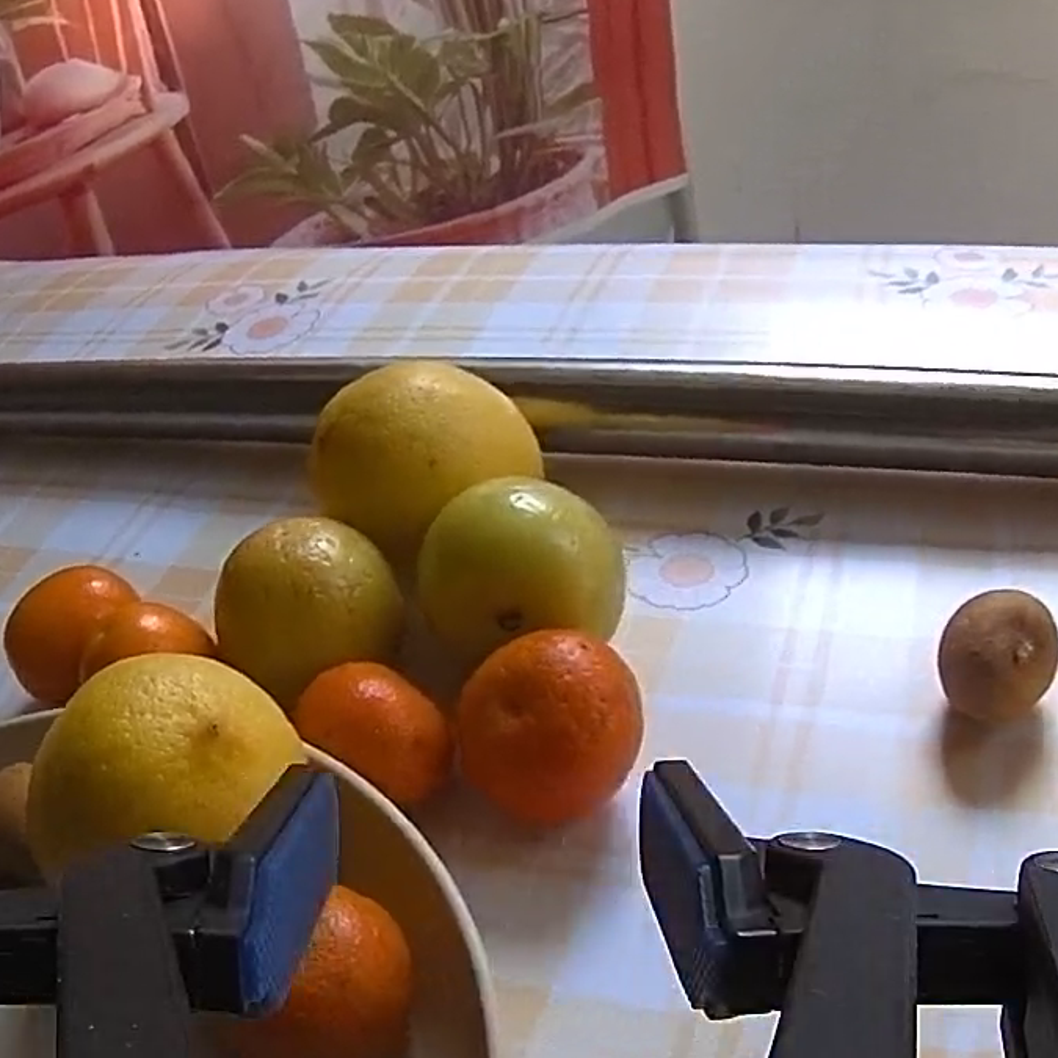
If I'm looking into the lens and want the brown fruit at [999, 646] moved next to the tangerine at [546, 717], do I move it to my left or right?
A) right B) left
A
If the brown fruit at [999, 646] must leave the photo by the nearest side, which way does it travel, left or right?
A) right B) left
A
